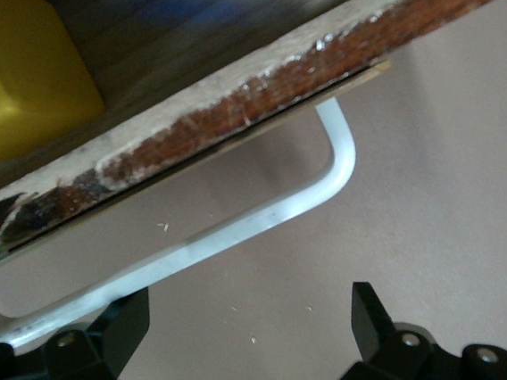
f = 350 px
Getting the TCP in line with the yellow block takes 8.7 cm left and 9.7 cm up.
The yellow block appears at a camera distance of 14.4 cm.
